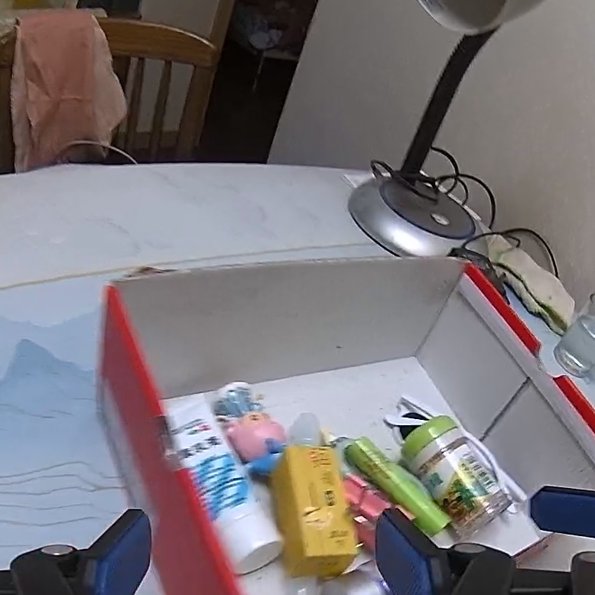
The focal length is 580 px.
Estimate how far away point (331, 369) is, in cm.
46.1
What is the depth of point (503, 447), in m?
0.425
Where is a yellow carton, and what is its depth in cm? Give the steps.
Position in the image: (306, 480)
Endpoints: (301, 447), (324, 576)
Span in the image = sqrt((324 - 301)^2 + (576 - 447)^2) = 131 px
Real span ≈ 7.6 cm
Depth = focal length * real span / span in the image = 580 * 7.6 / 131 = 33.6 cm
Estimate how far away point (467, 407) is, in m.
0.455
